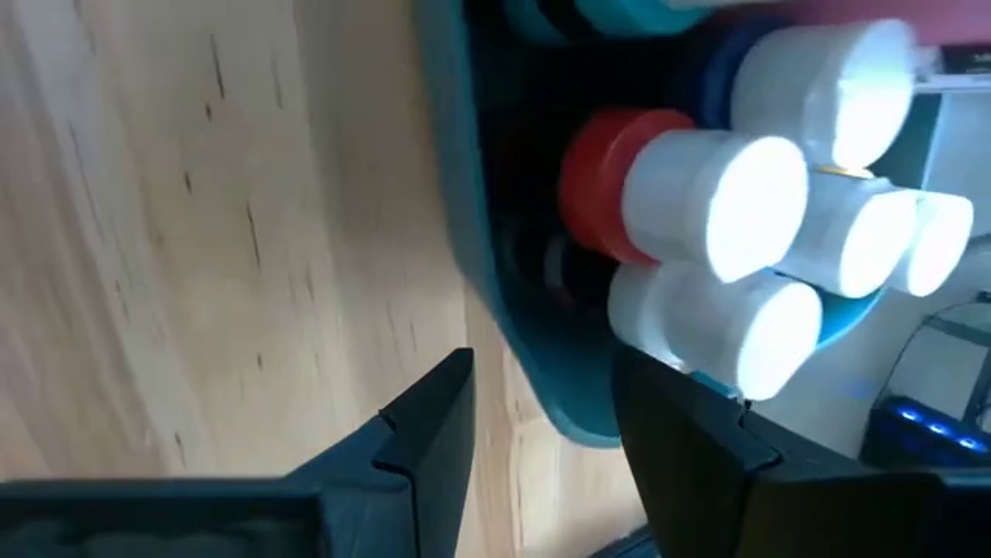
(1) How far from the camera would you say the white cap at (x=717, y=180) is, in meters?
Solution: Along the camera's viewing axis, the white cap at (x=717, y=180) is 0.082 meters out.
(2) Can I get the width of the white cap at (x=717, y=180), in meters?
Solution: A gripper closing on the white cap at (x=717, y=180) needs an opening of about 0.032 meters.
